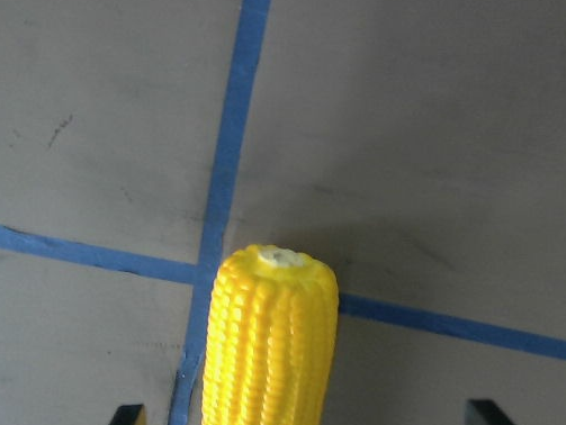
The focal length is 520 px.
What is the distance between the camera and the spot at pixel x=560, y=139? 8.4 inches
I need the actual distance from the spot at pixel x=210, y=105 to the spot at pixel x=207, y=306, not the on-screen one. 3.6 inches
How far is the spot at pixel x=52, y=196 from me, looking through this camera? 8.7 inches
